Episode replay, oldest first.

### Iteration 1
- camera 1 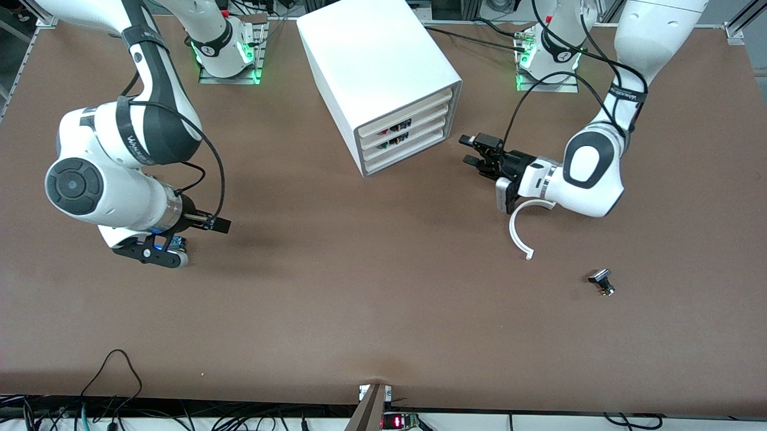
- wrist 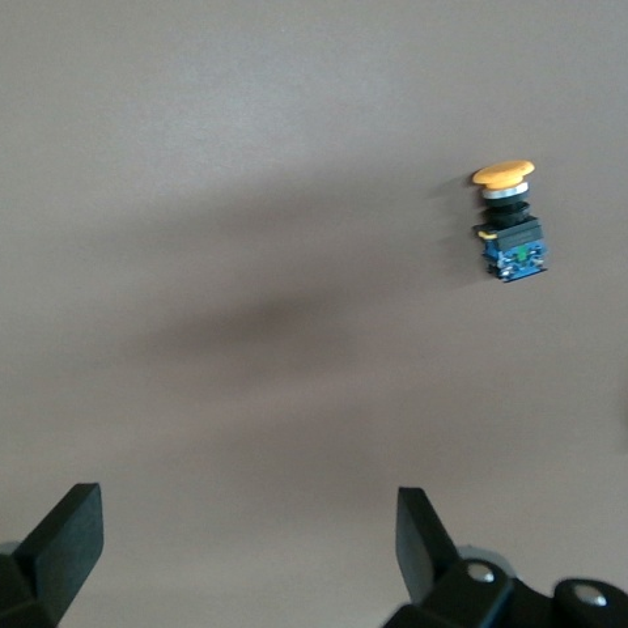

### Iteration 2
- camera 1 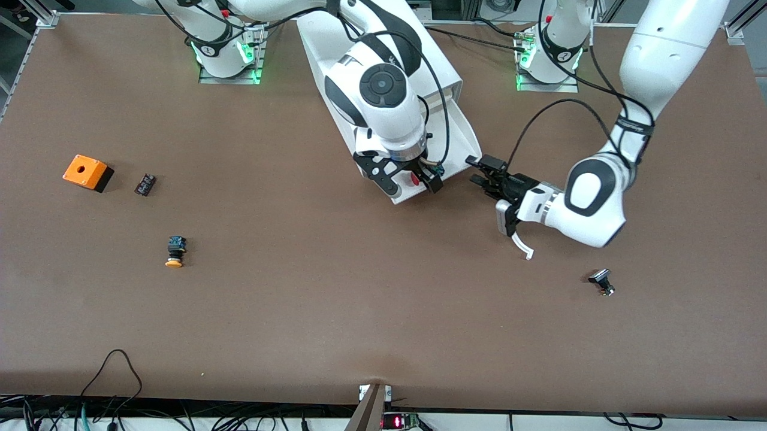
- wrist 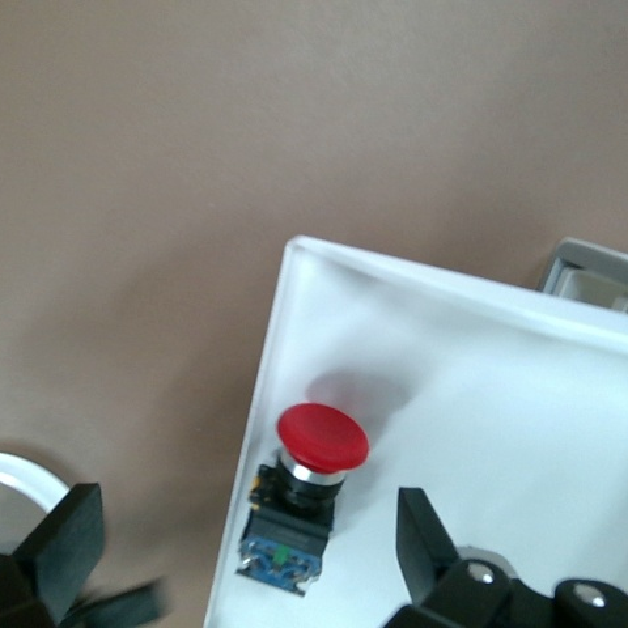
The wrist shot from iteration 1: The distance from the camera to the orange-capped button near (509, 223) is 35 centimeters.
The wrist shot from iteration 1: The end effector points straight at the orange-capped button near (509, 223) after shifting 17 centimeters right and 10 centimeters up.
